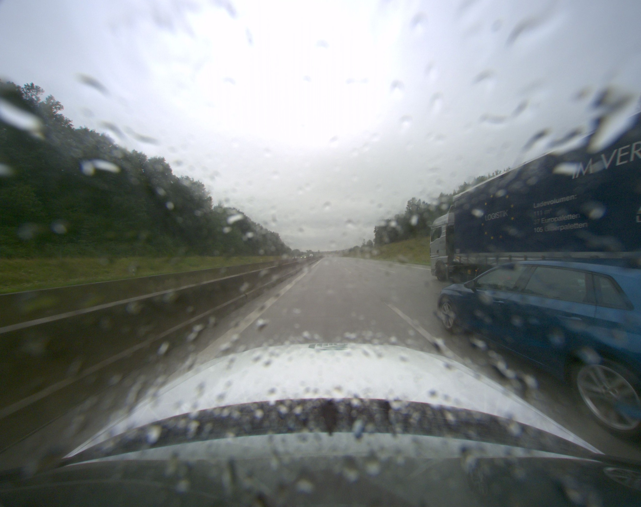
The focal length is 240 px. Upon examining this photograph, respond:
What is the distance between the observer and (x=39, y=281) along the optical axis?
2103 centimetres

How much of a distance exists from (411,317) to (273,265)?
20.3 m

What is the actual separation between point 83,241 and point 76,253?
3181mm

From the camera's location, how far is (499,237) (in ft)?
26.6

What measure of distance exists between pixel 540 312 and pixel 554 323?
16cm

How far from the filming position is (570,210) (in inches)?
229

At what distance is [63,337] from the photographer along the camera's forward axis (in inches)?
99.5

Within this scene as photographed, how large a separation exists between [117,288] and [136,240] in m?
55.8

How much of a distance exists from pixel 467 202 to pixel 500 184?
1750 millimetres

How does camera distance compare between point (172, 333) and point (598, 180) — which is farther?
point (598, 180)

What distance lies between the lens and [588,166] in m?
5.38

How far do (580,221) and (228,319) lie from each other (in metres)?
8.58

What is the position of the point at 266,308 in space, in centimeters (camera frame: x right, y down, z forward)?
(-168, 158, 685)

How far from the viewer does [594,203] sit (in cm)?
527

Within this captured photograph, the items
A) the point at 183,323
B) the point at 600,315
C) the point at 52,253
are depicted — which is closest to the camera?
the point at 600,315

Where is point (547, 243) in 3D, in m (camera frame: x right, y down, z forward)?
(5.92, -0.22, 6.39)

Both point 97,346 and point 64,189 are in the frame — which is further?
point 64,189

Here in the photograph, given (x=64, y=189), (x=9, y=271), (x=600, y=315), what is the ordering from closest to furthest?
(x=600, y=315) < (x=9, y=271) < (x=64, y=189)

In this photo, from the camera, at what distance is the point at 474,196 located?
9.60 metres

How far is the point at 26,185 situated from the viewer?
116 ft

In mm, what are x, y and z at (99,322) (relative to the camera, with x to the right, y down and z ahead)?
(-2752, 851, 2926)

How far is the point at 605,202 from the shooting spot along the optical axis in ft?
16.6

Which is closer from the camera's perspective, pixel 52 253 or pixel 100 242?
pixel 52 253
